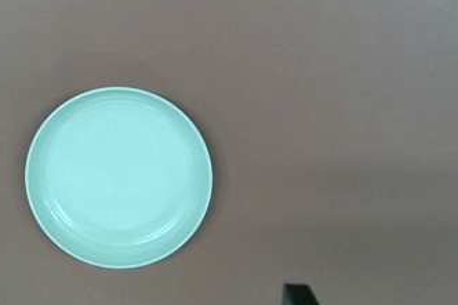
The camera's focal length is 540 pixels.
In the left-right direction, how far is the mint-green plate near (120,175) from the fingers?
3.3 centimeters to the left, more or less.

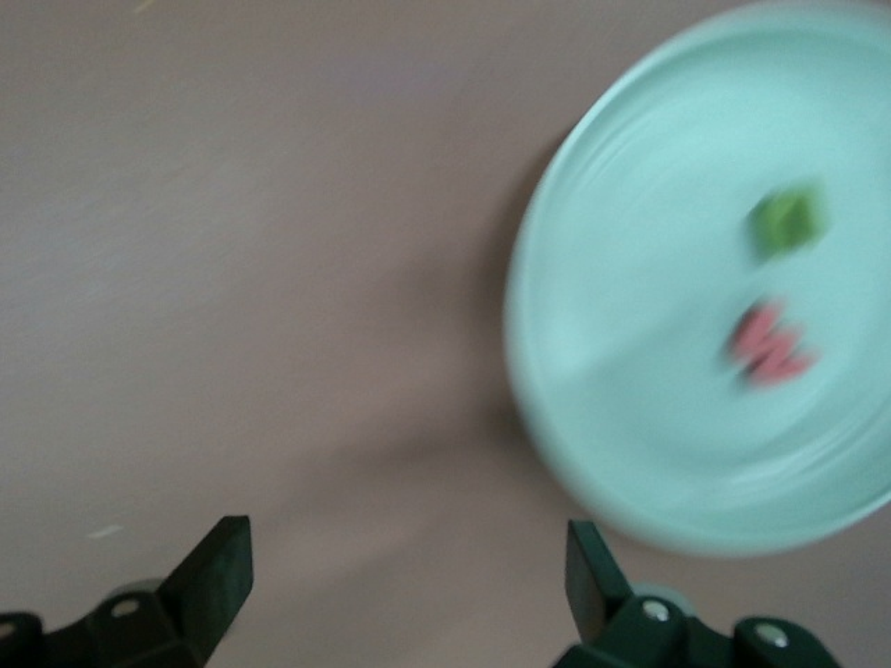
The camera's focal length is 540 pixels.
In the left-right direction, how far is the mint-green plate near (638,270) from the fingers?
8.5 centimeters to the right, more or less.

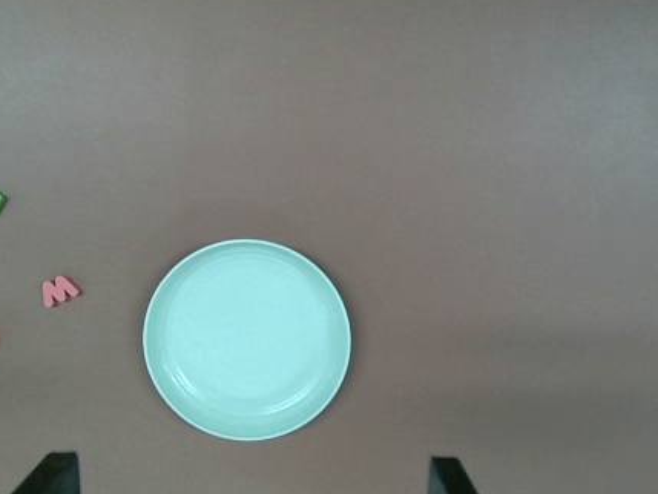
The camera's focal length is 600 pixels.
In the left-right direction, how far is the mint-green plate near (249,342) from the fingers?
3.4 centimeters to the left, more or less.

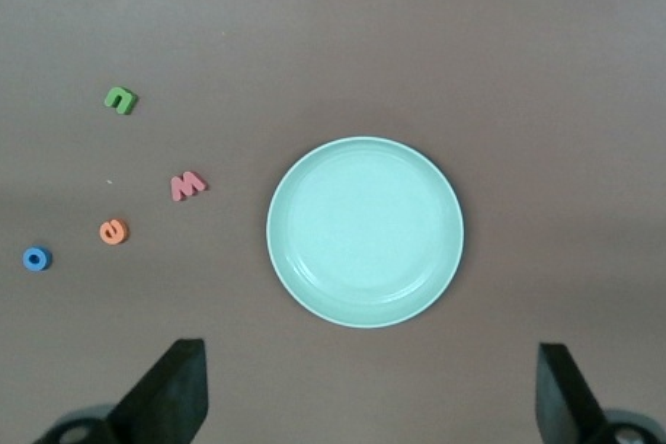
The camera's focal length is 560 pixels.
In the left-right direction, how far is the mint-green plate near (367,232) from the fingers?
3.3 centimeters to the left, more or less.

